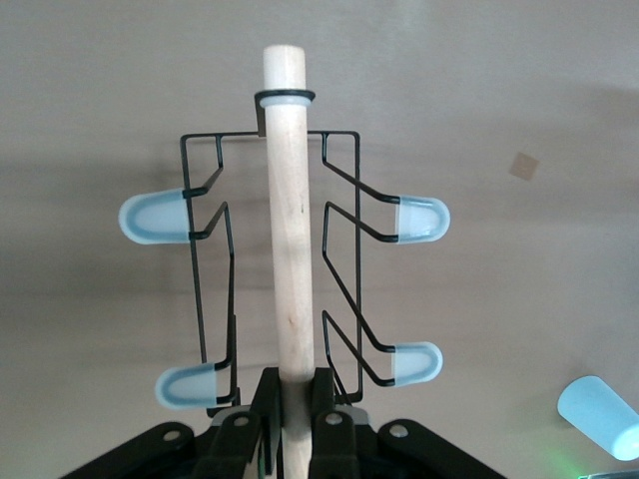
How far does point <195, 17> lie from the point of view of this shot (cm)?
30.3 centimetres.
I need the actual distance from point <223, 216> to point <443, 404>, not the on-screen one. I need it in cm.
36.8 centimetres.
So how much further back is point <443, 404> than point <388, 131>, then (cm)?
13.3 centimetres.
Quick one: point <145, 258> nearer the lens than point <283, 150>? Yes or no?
No.
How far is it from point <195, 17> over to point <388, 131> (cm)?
18.9 centimetres.
